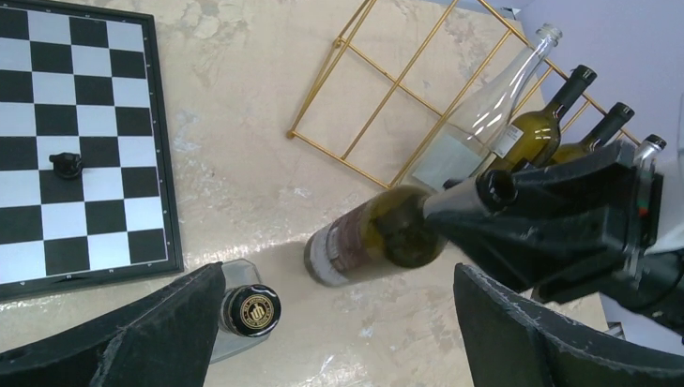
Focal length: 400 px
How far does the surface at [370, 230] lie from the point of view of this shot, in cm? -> 33.2 centimeters
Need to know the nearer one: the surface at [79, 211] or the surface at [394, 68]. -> the surface at [79, 211]
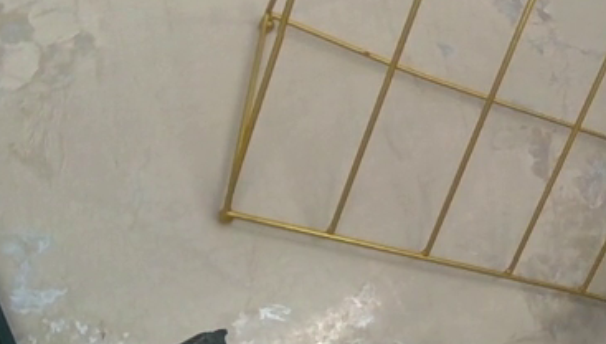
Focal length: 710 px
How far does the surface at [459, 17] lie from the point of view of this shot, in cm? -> 74.0 centimeters
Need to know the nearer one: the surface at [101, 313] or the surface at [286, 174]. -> the surface at [101, 313]
